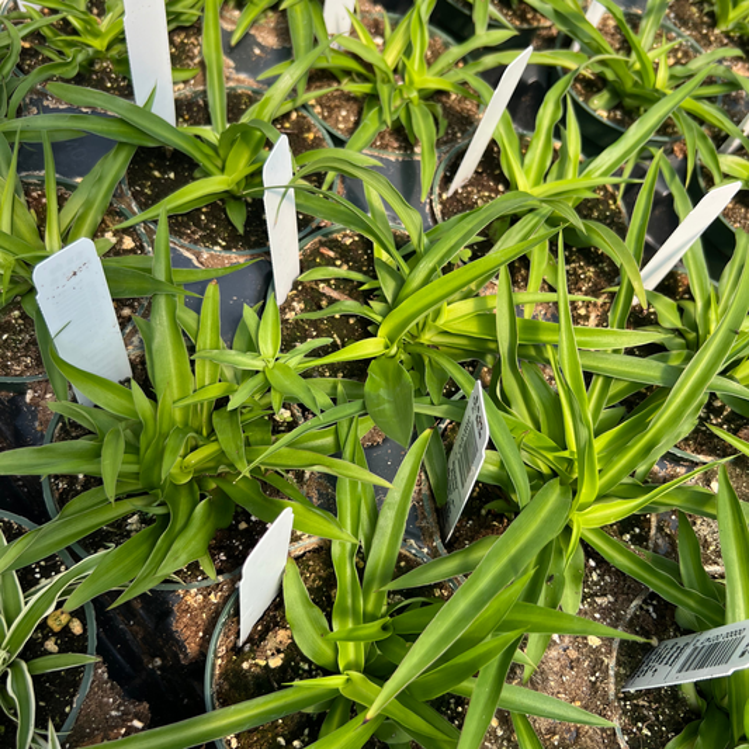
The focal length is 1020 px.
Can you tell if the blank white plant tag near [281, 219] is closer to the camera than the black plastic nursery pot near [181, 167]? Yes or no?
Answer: Yes
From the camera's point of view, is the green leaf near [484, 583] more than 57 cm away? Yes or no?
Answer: No
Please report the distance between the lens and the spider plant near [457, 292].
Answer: About 46.3 cm
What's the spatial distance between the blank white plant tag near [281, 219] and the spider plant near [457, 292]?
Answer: About 8.6 cm
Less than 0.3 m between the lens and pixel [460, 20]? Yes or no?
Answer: No
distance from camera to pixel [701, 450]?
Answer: About 52.5 cm
